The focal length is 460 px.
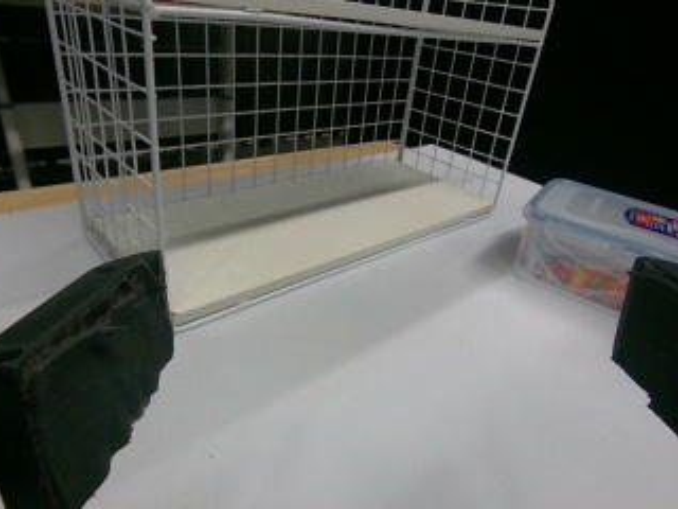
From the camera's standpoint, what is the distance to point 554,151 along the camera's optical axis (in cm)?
83.5

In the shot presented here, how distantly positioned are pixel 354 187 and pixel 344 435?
1.072 feet

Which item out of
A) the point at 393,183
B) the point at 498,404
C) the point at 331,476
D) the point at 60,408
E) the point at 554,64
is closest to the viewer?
the point at 60,408

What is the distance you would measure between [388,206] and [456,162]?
25.7cm

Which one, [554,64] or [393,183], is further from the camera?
[554,64]

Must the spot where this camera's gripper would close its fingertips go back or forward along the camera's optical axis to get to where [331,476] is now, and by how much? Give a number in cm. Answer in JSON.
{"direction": "forward", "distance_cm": 11.0}

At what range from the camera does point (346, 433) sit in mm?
247

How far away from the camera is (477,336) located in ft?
1.098

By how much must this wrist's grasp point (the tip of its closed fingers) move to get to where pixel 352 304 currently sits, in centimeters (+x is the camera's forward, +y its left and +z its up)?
(23.9, 0.2, -3.1)

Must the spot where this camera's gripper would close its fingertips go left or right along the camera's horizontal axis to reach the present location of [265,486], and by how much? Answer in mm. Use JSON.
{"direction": "left", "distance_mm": 46}

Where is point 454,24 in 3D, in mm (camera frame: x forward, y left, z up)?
(344, -87, 173)

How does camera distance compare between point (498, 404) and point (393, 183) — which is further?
point (393, 183)

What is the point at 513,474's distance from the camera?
23.5cm

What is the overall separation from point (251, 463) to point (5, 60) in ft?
5.845

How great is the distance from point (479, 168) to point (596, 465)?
0.507 m

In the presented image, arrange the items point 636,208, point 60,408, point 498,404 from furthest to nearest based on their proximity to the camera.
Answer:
point 636,208 → point 498,404 → point 60,408

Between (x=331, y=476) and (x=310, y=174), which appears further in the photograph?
(x=310, y=174)

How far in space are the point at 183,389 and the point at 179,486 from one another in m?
0.060

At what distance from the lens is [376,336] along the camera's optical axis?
32.2 cm

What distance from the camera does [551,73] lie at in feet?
2.647

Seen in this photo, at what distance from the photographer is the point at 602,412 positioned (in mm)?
280

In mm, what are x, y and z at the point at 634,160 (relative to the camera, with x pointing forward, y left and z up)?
(746, -491, 156)

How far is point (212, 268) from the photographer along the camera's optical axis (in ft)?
1.133

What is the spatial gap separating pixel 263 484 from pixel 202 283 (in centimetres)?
15.5

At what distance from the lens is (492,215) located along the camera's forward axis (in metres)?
0.541

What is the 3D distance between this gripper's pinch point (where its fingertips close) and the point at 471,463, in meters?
0.171

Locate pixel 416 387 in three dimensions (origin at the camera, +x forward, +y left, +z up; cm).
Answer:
(28.3, -4.8, -8.2)
